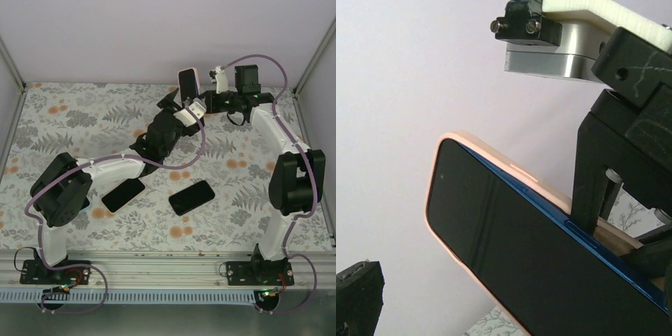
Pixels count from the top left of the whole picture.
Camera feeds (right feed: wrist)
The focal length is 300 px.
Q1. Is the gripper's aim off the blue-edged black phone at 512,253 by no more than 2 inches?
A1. Yes

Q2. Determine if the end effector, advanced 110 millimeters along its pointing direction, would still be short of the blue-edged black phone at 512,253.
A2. No

